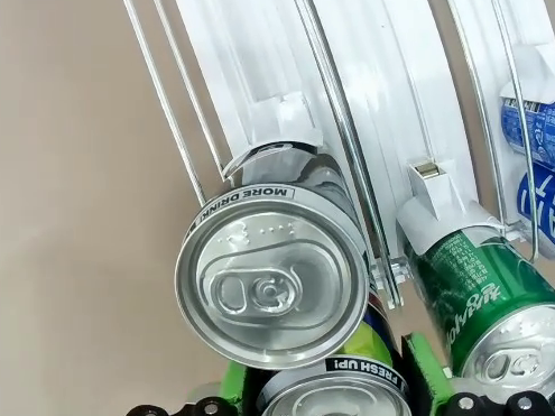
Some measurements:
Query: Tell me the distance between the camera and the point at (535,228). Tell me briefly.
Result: Maybe 20.8 cm.
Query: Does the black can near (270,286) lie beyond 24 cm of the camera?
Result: No.
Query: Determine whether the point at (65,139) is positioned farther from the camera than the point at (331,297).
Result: Yes.
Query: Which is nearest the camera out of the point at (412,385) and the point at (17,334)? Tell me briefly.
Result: the point at (412,385)
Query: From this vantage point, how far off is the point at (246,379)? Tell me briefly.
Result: It's about 11.2 cm away.
